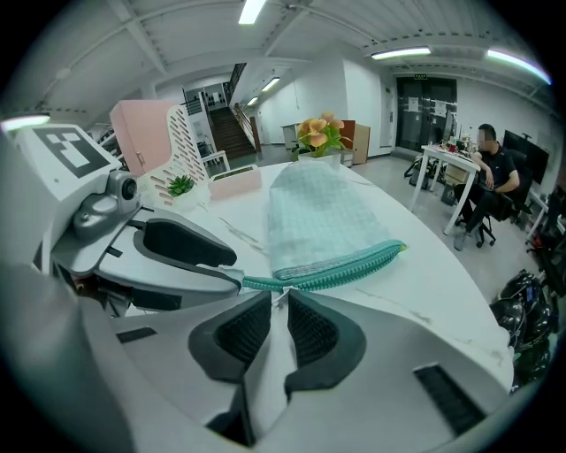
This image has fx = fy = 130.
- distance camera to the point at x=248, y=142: 4.4 metres.
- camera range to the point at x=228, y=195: 0.3 metres.
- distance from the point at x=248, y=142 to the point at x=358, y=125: 3.7 metres.
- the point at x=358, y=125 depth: 2.2 metres.
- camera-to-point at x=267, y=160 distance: 3.3 metres.
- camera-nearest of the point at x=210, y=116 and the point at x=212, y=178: The point at x=212, y=178.
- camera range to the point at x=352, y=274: 0.1 metres.
